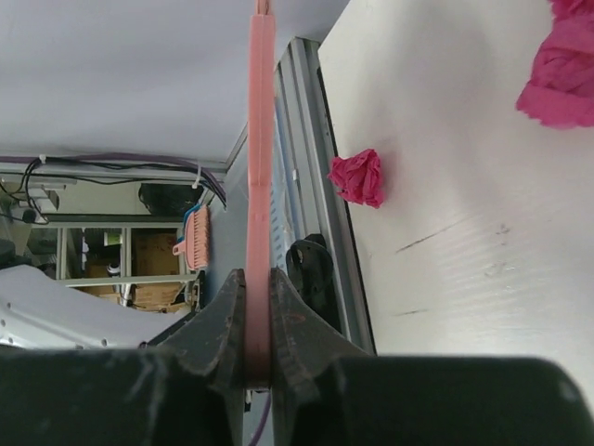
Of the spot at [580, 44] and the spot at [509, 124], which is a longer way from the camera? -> The spot at [509, 124]
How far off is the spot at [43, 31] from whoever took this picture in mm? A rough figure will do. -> 358 mm
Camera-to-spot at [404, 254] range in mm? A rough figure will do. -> 271 mm
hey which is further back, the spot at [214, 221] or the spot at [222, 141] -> The spot at [214, 221]
